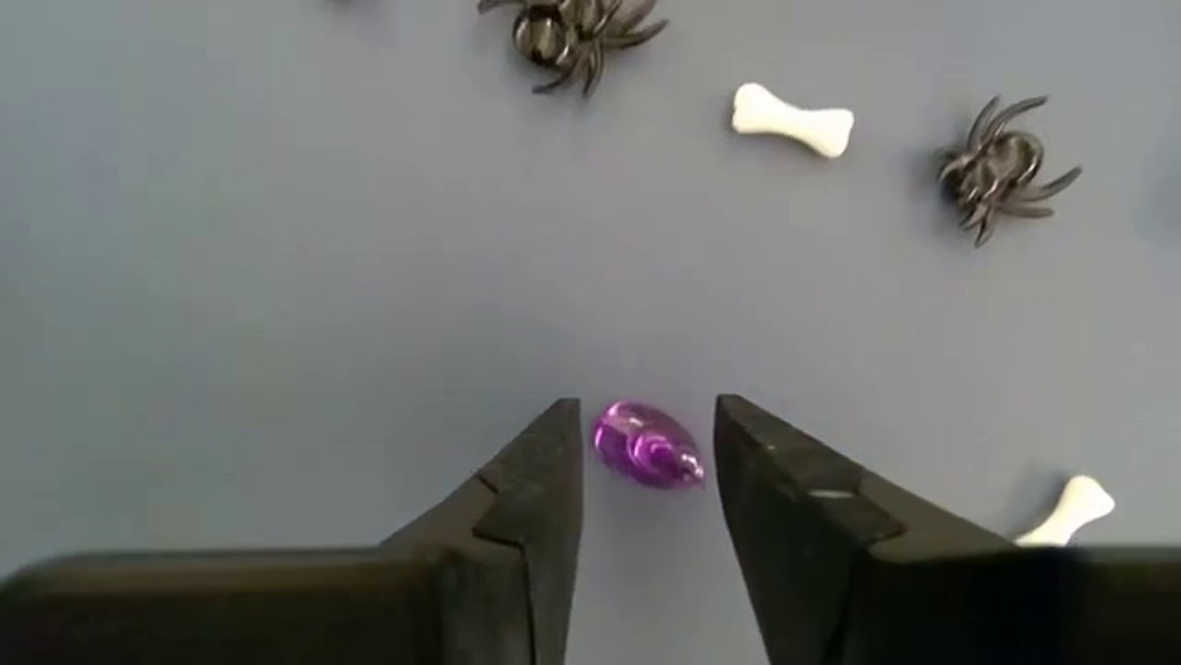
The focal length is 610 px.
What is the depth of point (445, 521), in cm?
6.4
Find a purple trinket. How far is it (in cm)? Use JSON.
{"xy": [619, 440], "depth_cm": 11.7}
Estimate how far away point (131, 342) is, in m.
0.10
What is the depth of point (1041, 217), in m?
0.13
